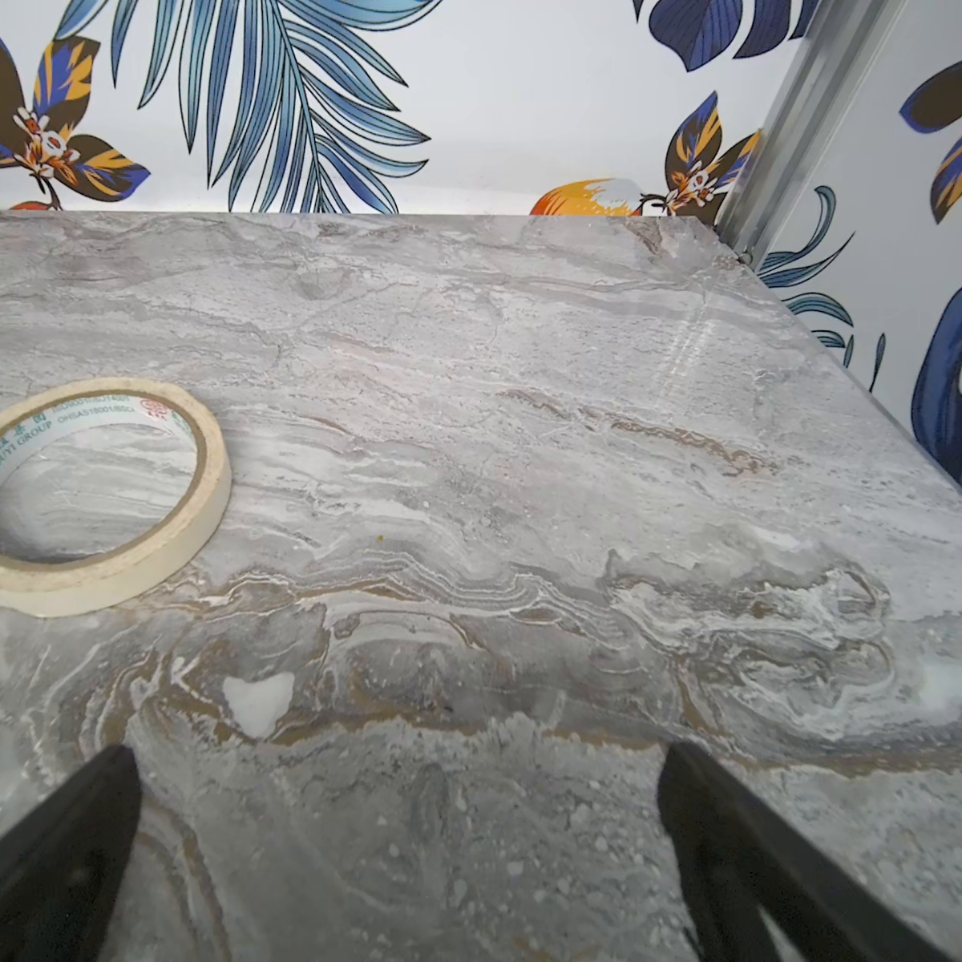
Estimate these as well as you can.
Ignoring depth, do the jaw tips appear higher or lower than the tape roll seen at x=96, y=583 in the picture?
Lower

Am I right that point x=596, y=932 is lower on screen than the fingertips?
Yep

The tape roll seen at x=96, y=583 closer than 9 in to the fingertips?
Yep

